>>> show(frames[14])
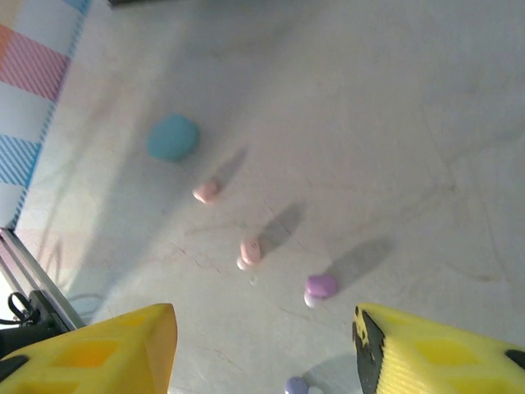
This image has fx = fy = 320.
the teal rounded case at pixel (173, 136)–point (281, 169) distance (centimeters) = 12.3
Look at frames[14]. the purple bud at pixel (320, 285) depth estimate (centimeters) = 22.1
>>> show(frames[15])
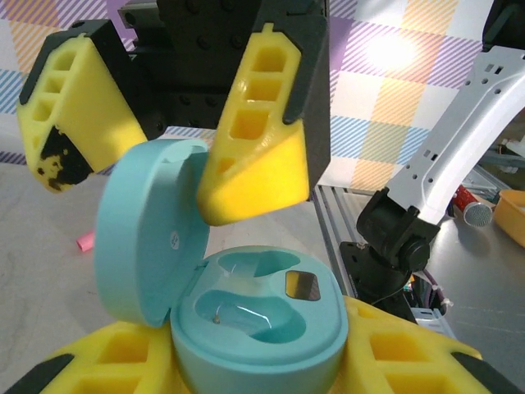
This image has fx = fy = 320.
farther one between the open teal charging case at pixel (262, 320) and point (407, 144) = point (407, 144)
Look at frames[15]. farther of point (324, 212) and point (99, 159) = point (324, 212)
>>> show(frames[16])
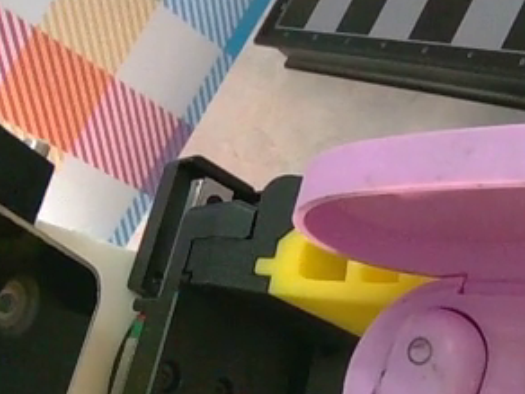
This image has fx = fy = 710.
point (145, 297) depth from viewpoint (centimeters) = 16.4
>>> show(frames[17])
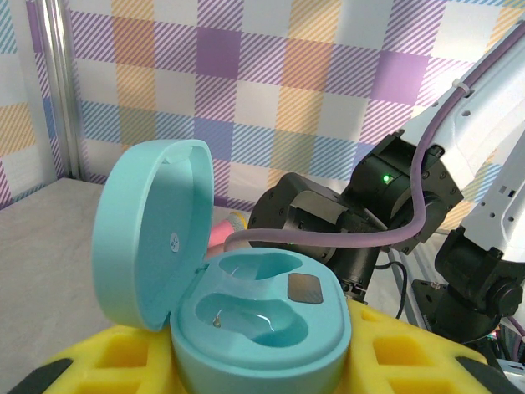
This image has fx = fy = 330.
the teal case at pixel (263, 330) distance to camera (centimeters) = 7.1
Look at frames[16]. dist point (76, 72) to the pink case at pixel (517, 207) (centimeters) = 64.5
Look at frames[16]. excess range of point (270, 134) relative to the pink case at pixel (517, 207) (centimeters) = 51.7
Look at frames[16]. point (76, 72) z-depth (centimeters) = 69.1
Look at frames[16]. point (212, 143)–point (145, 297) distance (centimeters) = 51.2
